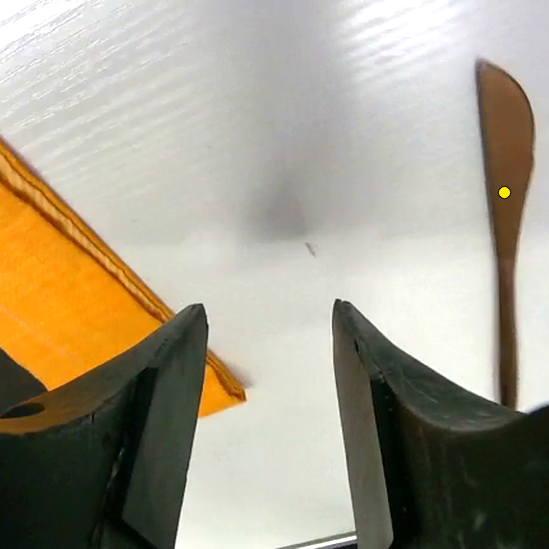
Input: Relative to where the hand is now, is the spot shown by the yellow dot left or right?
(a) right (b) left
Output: a
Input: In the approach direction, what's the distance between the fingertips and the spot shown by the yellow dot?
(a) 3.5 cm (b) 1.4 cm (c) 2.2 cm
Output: a
